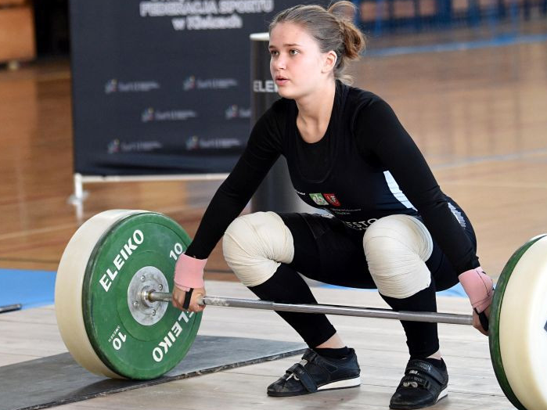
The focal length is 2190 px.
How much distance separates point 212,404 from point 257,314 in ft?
4.55

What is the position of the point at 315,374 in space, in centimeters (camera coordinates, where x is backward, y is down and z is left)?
(-466, 36, -9)

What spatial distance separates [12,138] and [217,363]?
295 inches

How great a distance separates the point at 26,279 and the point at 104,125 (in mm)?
1909

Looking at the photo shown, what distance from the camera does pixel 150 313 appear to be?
190 inches

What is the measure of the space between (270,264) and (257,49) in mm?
2412

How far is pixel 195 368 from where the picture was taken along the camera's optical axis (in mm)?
4968

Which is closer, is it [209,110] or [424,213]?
[424,213]

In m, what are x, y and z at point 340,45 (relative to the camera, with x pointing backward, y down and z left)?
(-4.48, -0.33, -0.14)

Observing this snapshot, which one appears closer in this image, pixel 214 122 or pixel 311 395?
pixel 311 395

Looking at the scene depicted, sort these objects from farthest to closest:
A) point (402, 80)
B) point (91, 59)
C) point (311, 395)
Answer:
point (402, 80) → point (91, 59) → point (311, 395)

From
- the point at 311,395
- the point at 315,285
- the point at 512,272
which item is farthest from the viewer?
the point at 315,285

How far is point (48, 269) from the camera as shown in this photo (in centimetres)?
707

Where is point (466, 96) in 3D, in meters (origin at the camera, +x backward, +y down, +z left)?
(-13.96, -0.69, -1.23)

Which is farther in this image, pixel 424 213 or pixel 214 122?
pixel 214 122

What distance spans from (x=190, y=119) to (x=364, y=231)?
4.07 m

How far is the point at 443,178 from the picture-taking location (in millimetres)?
9238

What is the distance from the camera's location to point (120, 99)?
8614mm

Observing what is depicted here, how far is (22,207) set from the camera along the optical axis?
893cm

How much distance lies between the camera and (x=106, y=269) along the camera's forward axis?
15.3 feet

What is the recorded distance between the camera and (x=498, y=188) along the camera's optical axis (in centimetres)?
876

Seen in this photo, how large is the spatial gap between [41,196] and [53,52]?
12849 millimetres

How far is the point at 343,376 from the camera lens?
4.70 metres
